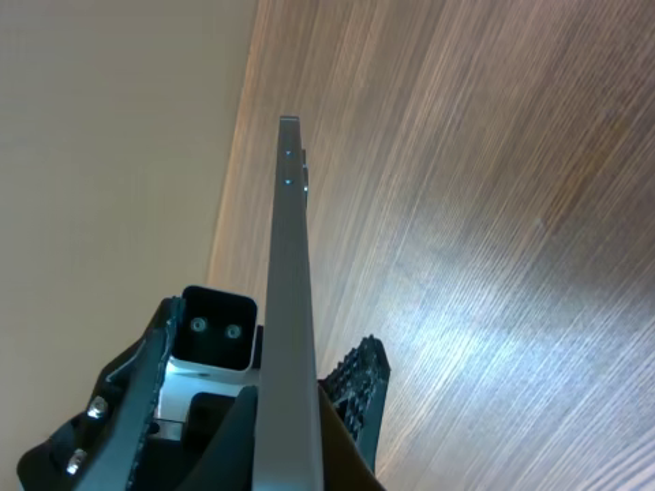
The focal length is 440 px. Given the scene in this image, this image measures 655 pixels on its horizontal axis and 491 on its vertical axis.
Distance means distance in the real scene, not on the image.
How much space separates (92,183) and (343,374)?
16.78 inches

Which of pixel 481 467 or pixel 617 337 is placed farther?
pixel 481 467

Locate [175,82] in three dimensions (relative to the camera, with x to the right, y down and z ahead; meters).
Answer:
(-0.170, -0.182, 0.478)

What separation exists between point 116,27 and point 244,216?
270 millimetres

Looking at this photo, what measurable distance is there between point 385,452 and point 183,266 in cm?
37.2

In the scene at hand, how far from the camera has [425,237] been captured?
414 millimetres

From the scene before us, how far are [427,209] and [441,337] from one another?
0.120 meters

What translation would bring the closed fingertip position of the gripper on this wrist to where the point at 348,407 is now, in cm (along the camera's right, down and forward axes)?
(1.6, 1.9, 5.3)

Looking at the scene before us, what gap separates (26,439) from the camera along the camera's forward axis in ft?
1.975

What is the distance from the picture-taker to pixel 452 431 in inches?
17.16

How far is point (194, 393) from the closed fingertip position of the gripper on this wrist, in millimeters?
117

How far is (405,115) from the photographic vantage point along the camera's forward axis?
40.2 cm

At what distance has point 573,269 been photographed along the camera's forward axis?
0.337m

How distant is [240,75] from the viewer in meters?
0.537

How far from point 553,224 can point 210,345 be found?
26.3 cm

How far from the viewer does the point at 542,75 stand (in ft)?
1.063

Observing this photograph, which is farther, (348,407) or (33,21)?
(33,21)

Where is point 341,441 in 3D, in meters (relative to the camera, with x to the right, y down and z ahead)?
(0.002, 0.030, 0.069)

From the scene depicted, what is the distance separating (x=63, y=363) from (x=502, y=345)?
0.551m

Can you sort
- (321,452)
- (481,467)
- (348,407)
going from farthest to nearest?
(481,467) > (348,407) > (321,452)

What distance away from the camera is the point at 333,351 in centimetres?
52.8

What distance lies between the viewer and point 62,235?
18.74 inches

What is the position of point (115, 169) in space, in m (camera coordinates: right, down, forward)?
(-0.241, -0.086, 0.481)

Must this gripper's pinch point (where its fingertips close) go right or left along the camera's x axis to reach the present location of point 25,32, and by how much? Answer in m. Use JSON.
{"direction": "left", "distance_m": 0.249}

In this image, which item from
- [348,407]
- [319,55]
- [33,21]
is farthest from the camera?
[319,55]

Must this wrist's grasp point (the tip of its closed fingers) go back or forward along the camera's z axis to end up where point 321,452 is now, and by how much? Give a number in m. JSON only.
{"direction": "back", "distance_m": 0.029}

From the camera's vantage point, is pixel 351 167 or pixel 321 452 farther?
pixel 351 167
